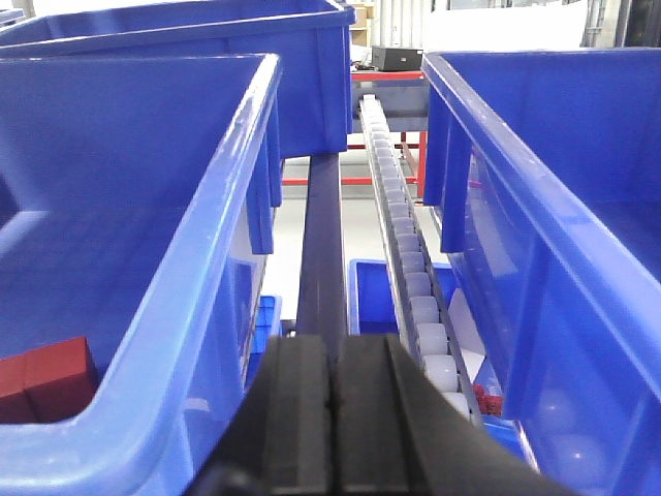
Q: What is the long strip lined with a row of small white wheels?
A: A roller track
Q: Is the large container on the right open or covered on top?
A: Open
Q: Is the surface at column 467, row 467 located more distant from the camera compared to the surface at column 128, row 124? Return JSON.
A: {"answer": false}
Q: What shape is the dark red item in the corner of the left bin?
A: Boxy, like a block
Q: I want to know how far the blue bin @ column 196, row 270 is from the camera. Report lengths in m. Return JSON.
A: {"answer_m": 0.169}
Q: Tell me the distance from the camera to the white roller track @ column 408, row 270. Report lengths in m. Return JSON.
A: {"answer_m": 0.507}
